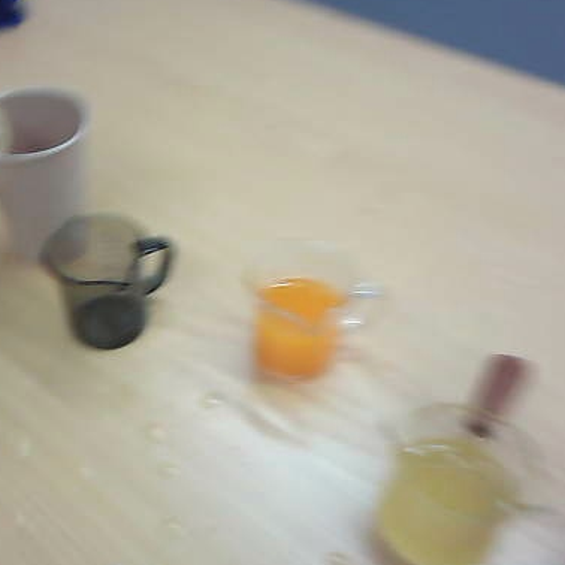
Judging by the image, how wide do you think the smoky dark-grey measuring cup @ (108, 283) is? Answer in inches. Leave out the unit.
2.6

